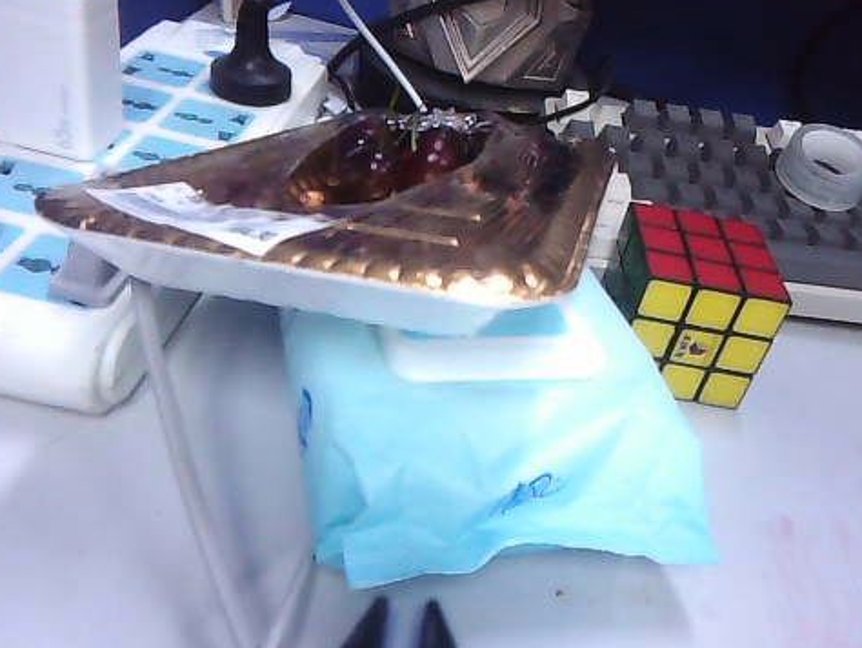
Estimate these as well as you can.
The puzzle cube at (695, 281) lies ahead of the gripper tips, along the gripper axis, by 207 millimeters.
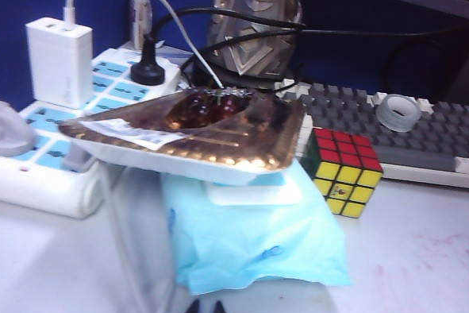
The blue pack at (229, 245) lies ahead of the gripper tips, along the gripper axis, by 104 millimeters.
